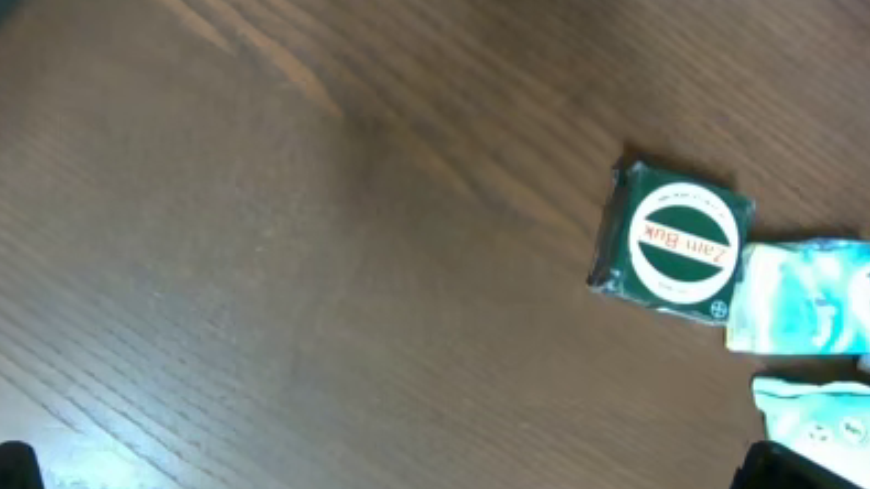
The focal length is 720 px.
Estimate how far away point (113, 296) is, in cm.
31.6
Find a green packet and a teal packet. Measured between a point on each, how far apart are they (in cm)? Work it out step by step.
Green packet: at (672, 232), depth ≈ 33.0 cm
Teal packet: at (809, 309), depth ≈ 33.2 cm
Difference in the image plane ≈ 7.5 cm
Depth difference = 33.2 − 33.0 = 0.2 cm
Distance = √(difference in the image plane² + depth difference²) = √(7.5² + 0.2²) = 7.5 cm
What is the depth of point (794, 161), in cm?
37.2
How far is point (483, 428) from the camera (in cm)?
33.6
